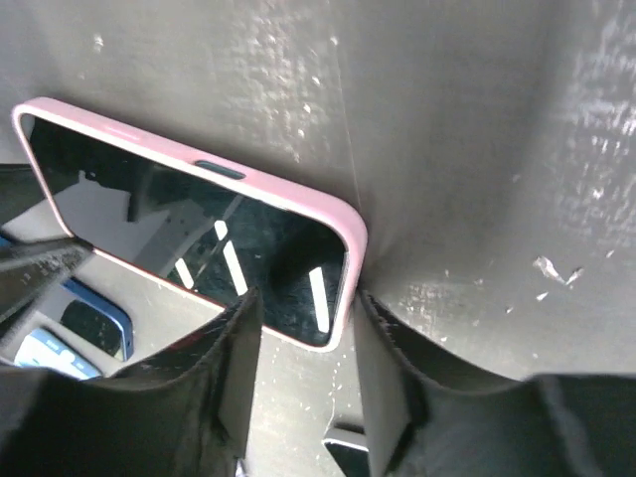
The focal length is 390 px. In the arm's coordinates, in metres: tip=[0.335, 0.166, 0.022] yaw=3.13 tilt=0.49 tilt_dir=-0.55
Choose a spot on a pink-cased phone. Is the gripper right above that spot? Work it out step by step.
Pink-cased phone: pixel (279, 193)
Spot straight below the gripper: (308, 294)
Gap right in the picture ≈ -0.008 m
Gap up in the picture ≈ 0.045 m
Picture right, in the arm's axes = (cos(yaw), sin(yaw)) = (cos(3.13), sin(3.13)) = (-1.000, 0.012)
Picture up, in the arm's axes = (-sin(yaw), cos(yaw)) = (-0.012, -1.000)
Move = gap right * picture right + gap up * picture up = -0.008 * (-1.000, 0.012) + 0.045 * (-0.012, -1.000) = (0.007, -0.045) m
New position = tip + move = (0.335, 0.166) + (0.007, -0.045) = (0.342, 0.121) m
Distance to move = sqrt(0.007^2 + (-0.045)^2) = 0.046 m
Lined up (within 0.02 m)? 0.046 >= 0.02, so no
